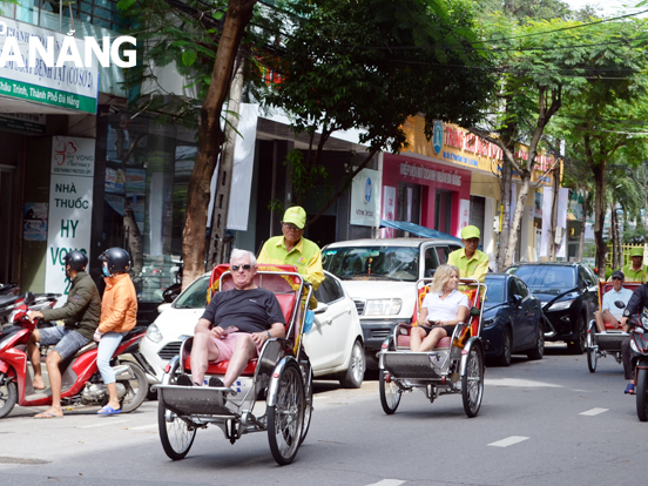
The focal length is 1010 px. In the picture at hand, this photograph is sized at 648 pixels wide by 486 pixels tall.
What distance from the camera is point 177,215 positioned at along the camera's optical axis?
21.6 metres

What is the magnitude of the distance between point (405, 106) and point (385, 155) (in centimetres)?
1142

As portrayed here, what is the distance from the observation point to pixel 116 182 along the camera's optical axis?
64.2 feet

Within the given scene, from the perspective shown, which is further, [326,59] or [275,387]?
[326,59]

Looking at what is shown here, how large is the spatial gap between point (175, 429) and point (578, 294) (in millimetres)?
13213

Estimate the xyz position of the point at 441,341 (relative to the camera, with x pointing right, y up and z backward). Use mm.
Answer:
(1176, -977, -10076)

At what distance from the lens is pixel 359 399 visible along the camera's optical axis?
460 inches

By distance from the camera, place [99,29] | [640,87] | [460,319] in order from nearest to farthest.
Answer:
1. [460,319]
2. [99,29]
3. [640,87]

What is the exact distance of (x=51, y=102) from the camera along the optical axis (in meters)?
16.1

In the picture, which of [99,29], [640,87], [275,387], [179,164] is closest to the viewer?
[275,387]

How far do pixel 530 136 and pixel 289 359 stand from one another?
27.7 meters

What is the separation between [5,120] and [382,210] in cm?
1484

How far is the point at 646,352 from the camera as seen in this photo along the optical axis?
33.0 ft

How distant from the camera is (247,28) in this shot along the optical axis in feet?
56.8

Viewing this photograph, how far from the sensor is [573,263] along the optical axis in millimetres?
20063

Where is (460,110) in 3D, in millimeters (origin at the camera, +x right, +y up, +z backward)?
(2627, 2537, -19413)

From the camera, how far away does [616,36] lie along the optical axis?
25.2m

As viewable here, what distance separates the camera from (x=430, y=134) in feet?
66.8

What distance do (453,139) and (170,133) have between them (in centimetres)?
1468

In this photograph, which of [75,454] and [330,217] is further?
[330,217]

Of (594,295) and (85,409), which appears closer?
(85,409)

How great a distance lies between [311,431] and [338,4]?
11.4 metres

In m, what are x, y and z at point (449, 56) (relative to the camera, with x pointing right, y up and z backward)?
(2.32, 3.45, -18.75)
